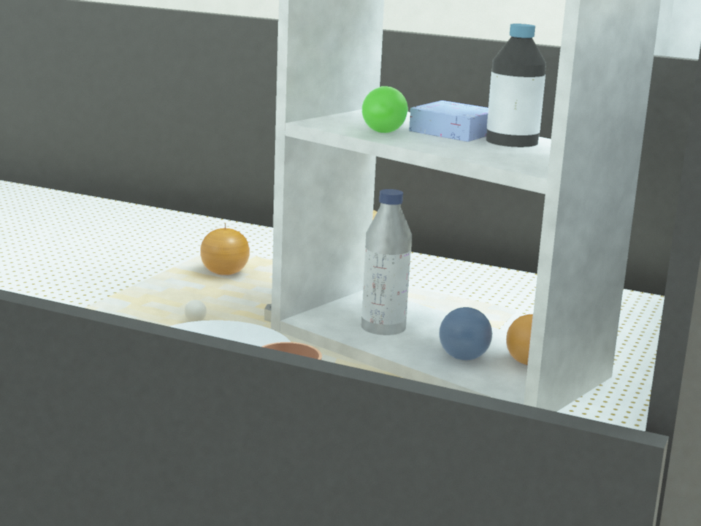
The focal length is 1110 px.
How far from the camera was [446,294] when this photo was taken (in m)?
1.66

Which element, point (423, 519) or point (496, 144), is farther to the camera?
point (496, 144)

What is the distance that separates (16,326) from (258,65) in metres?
1.09

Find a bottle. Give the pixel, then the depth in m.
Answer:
[386,268], 1.427 m

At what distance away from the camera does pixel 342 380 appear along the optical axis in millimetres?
837

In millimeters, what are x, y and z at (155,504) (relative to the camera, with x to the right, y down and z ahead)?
(-167, 206, 948)

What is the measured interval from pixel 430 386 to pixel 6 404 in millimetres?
401

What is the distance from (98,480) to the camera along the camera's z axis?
96.7 centimetres

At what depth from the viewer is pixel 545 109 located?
1.78 m

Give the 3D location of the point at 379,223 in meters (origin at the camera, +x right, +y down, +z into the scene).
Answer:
(0.037, -0.050, 1.422)

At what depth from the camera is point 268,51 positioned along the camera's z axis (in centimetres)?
195.0

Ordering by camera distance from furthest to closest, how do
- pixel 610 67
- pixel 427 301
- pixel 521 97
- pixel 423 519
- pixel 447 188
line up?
1. pixel 447 188
2. pixel 427 301
3. pixel 521 97
4. pixel 610 67
5. pixel 423 519

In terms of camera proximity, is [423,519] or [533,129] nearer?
[423,519]

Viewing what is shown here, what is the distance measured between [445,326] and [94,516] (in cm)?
53.7

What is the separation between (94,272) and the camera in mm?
1690

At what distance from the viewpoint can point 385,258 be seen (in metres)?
1.42

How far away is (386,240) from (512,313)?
28.4cm

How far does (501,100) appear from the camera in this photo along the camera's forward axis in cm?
131.8
